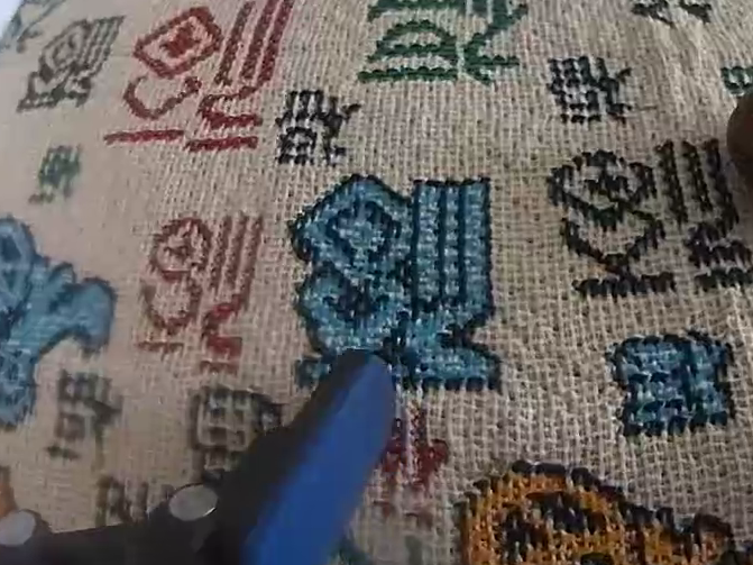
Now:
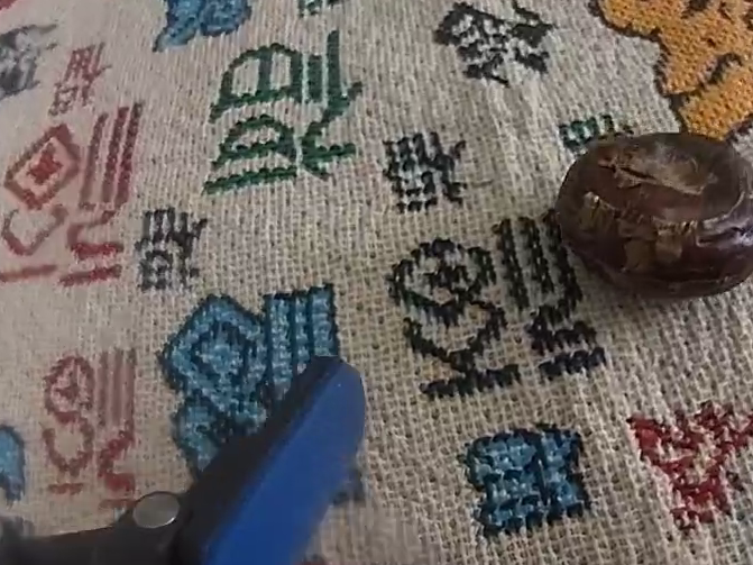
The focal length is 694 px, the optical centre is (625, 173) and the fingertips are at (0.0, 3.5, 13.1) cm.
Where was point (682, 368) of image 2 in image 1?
out of view
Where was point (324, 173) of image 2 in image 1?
[487, 79]
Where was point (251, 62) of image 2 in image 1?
out of view
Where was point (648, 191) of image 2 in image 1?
out of view
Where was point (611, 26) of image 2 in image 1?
out of view
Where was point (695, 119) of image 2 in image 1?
out of view
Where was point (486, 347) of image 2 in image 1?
[643, 254]
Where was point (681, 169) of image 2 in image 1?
out of view
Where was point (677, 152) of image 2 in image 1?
out of view
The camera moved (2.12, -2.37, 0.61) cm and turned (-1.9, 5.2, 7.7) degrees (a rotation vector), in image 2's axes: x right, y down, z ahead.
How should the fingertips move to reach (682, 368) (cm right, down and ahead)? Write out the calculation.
Match in image 1: out of view, so can't triangulate
Depth ≈ 13.9 cm
Right of the camera = (x - centre x) × depth / focal length = (682 - 625) × 13.9 / 694 = 1.1 cm
Down from the camera = (y - centre y) × depth / focal length = (368 - 173) × 13.9 / 694 = 3.9 cm
Offset = (right, down, depth) - fingertips = (1.1, 3.9, 13.9) - (0.0, 3.5, 13.1) = (1.1, 0.4, 0.8) cm
Between the fingers? maybe
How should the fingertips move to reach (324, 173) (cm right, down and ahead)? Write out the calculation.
Match in image 1: (487, 79)
Lens distortion: large, but it has little effect on this depth
With the camera's turn undone = (487, 79) rotated by (1.9, -5.2, -7.7) degrees = (406, 77)
Disparity in y = 77 - 173 = -96 px
Pixels from centre = 77 - 173 = -96 px
Depth = (focal length × move down - pixels from centre × move ahead) / disparity = (694 × (-2.37) - (-96) × 0.61) / (-96) = (-1644.78 - (-58.56)) / (-96) = -1586.22 / (-96) = 16.5 cm
Right of the camera ≈ -7.7 cm
Down from the camera ≈ 0.0 cm
Offset = (right, down, depth) - fingertips = (-7.7, 0.0, 16.5) - (0.0, 3.5, 13.1) = (-7.7, -3.5, 3.4) cm
Between the fingers? no
